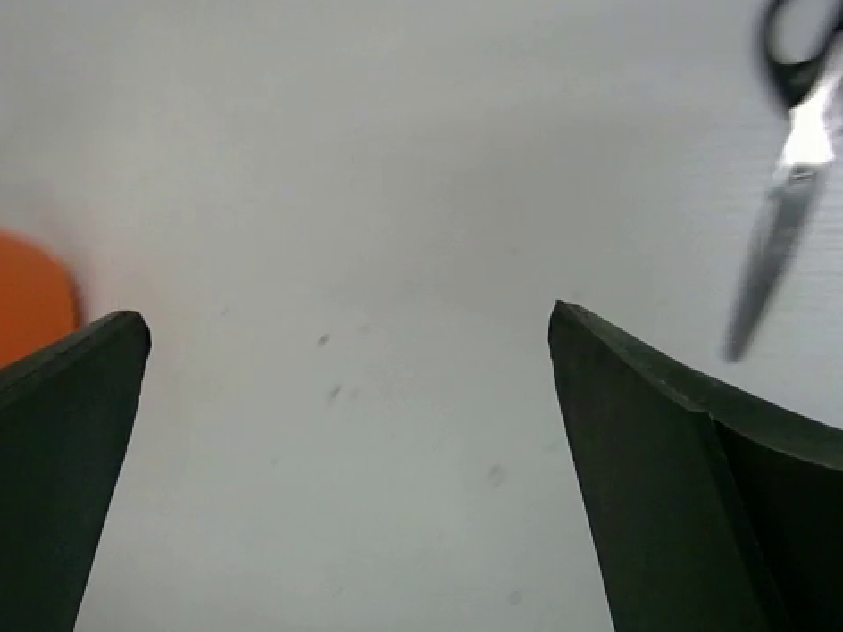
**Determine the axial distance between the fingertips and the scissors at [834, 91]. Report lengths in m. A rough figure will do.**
Roughly 0.13 meters.

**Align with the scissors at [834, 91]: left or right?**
Pretty sure it's right.

